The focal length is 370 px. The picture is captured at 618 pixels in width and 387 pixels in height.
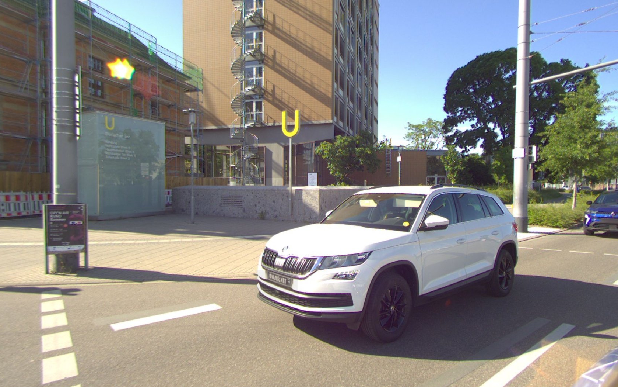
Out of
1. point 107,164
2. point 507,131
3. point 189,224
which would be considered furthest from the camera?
point 507,131

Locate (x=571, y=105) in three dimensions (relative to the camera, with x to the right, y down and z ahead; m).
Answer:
(14.02, -4.50, 19.90)

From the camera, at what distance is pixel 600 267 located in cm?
778

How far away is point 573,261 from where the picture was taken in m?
8.39

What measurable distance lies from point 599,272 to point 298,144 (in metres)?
39.7

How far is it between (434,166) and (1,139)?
1622 inches

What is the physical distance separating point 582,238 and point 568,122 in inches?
379

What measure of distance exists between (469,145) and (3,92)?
53815mm

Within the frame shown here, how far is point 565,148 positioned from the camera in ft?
61.2

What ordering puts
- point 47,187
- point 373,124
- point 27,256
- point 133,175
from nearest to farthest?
point 27,256
point 133,175
point 47,187
point 373,124

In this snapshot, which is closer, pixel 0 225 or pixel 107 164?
pixel 0 225

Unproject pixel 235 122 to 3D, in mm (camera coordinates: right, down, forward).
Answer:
(-8220, -7567, 40298)

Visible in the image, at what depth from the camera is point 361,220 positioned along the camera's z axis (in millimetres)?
4811

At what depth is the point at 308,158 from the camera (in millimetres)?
42134

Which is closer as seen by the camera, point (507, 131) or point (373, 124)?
point (507, 131)

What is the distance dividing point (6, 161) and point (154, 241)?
1473 cm

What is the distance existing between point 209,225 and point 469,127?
184 feet

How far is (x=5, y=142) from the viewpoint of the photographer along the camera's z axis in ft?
61.4

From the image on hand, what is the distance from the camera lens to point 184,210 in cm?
1771

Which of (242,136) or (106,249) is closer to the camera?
(106,249)

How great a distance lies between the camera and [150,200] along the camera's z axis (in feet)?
53.5

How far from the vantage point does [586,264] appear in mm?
7983

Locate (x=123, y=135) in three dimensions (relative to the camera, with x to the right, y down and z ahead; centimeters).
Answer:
(-776, -232, 1507)
